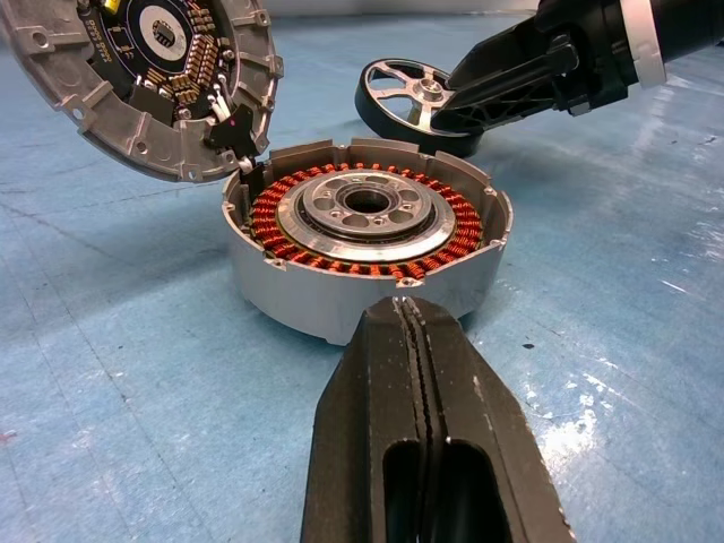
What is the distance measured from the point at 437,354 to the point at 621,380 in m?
0.093

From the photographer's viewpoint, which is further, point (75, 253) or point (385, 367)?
point (75, 253)

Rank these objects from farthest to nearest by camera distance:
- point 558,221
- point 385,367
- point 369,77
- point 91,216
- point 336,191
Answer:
1. point 369,77
2. point 558,221
3. point 91,216
4. point 336,191
5. point 385,367

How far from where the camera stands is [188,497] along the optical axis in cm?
9.8

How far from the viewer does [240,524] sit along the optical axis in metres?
0.094

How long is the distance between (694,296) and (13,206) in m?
0.282

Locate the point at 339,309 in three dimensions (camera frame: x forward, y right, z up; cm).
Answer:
(12.0, -0.6, -0.9)

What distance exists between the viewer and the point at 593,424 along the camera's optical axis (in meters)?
0.122

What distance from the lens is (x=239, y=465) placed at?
10.5 centimetres

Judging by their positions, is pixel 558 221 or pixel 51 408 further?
pixel 558 221

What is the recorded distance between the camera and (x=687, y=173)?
10.87 inches

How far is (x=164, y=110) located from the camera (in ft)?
0.440

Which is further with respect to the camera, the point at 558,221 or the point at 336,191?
the point at 558,221

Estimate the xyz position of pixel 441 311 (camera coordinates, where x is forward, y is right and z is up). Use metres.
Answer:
(0.090, 0.016, -0.007)

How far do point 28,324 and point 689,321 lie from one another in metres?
0.223

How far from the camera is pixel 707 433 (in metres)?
0.122

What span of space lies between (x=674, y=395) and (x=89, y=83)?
0.612 ft

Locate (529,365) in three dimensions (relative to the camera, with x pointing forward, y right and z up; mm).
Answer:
(138, 52, -28)

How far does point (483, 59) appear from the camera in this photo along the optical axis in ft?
0.756

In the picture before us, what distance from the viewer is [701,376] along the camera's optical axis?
0.455 feet

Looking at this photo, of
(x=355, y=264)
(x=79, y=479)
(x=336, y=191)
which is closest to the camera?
(x=79, y=479)

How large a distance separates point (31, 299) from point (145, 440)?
0.074 m

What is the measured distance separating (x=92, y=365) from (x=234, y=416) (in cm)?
4.5
